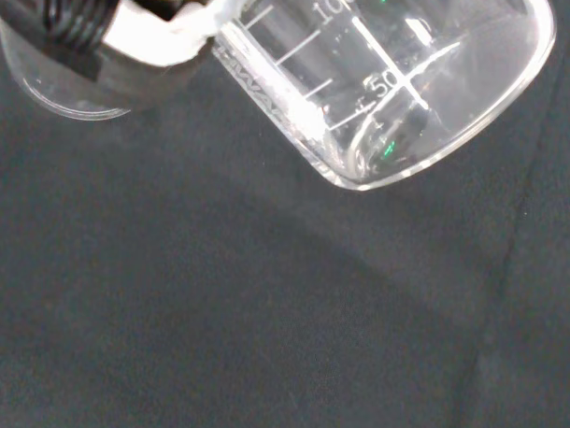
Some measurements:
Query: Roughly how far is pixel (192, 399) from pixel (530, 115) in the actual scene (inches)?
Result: 9.9 inches
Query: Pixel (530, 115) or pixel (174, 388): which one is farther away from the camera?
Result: pixel (530, 115)
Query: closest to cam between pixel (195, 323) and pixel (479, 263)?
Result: pixel (195, 323)
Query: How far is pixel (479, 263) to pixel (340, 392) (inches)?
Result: 4.1 inches
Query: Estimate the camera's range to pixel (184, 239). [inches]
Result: 9.9 inches
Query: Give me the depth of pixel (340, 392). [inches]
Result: 10.2 inches
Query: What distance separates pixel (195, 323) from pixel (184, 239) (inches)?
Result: 1.5 inches
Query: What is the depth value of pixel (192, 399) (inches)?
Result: 9.3 inches
